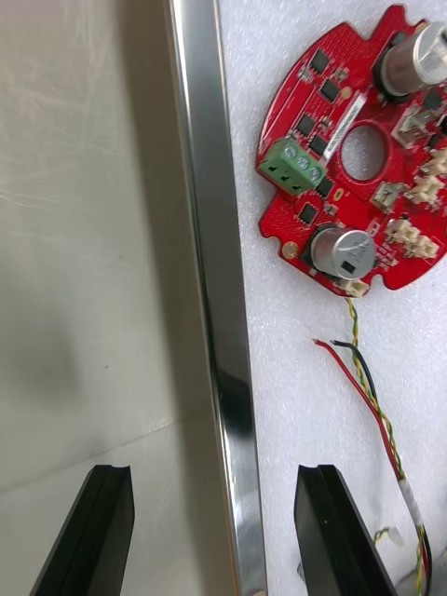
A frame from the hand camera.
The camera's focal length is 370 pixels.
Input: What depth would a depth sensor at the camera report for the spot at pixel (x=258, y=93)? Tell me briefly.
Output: It's about 12.1 cm away.
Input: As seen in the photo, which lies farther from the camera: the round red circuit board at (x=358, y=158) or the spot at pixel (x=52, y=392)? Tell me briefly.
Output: The round red circuit board at (x=358, y=158) is further.
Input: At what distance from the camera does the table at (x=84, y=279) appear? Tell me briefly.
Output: About 11.5 cm from the camera.
